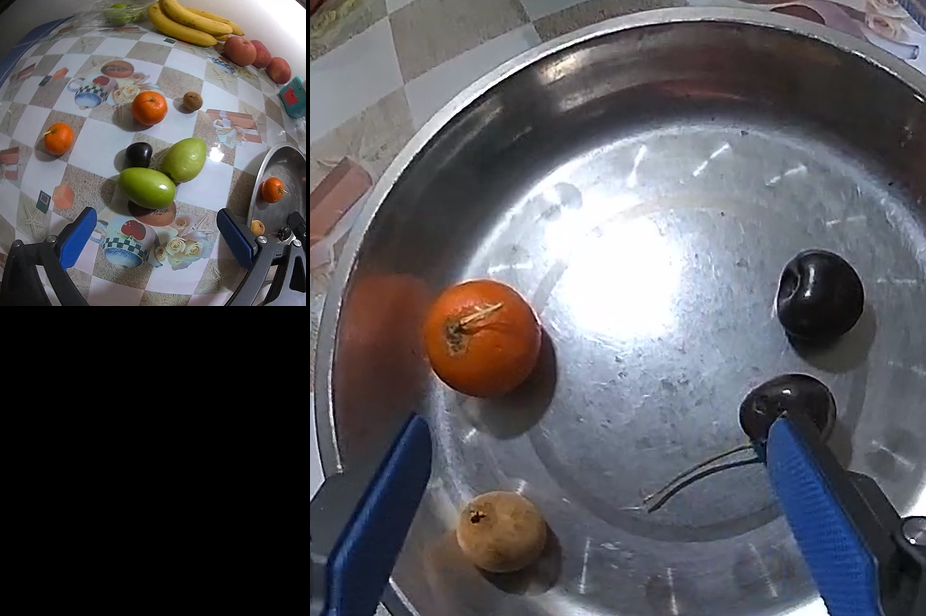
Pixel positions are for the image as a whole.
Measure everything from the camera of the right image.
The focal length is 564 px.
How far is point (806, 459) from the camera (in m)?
0.09
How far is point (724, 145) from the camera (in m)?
0.20
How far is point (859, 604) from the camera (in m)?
0.06
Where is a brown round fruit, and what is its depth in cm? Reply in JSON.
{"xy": [501, 532], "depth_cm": 14.8}
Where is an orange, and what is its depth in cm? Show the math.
Pixel: (481, 336)
Edge pixels: (423, 339), (542, 339)
Size in pixels = 542 - 423 = 119 px
Real size ~ 3.7 cm
Distance = focal length * real size / size in pixels = 564 * 3.7 / 119 = 17.5 cm
